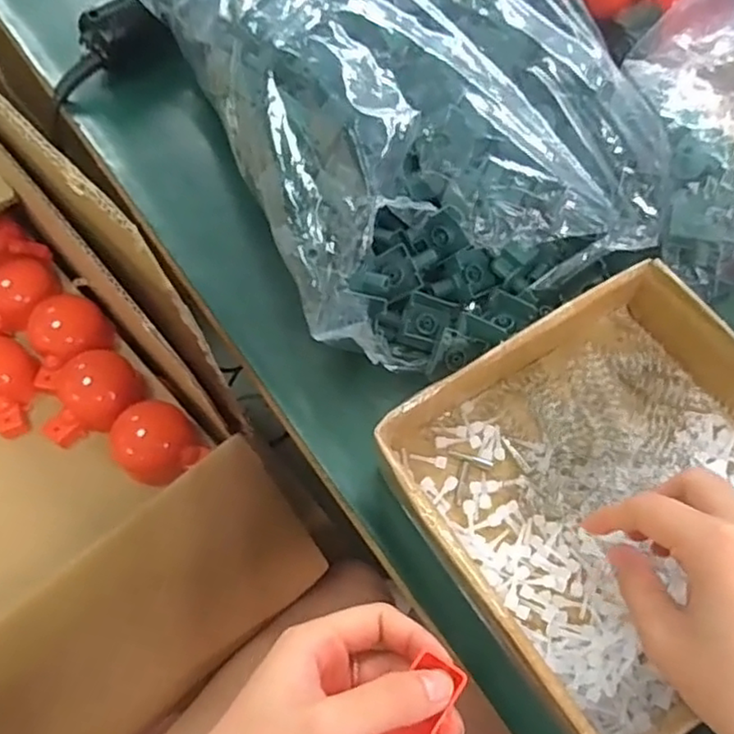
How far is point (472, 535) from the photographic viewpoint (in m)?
0.320

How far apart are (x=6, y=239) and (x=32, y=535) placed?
0.847 ft

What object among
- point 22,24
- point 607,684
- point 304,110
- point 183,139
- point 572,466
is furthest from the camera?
point 22,24

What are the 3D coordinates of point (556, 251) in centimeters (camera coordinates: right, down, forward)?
(11.6, -6.8, 39.7)

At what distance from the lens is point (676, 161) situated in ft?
1.315

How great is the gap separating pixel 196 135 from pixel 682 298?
0.353 meters

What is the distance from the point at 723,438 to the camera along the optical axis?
0.340 metres

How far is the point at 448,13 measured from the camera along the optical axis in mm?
393

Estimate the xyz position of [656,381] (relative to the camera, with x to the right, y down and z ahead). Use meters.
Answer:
(0.161, 0.009, 0.350)

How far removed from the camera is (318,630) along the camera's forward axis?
26.4 centimetres

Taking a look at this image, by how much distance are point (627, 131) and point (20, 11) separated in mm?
489

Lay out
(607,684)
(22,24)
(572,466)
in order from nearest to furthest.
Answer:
(607,684)
(572,466)
(22,24)

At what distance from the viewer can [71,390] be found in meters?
0.534

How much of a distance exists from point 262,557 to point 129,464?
0.124m

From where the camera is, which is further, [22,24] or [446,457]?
[22,24]

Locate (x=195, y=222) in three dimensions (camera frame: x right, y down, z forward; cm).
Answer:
(-11.1, -9.2, 45.6)

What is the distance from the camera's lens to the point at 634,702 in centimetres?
27.4

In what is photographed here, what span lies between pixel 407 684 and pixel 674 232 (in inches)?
11.95

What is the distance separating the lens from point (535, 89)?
0.395 meters

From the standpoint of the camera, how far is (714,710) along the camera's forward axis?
0.210m

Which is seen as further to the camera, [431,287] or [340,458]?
[431,287]

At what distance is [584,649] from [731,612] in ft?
0.297

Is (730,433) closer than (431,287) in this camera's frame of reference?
Yes
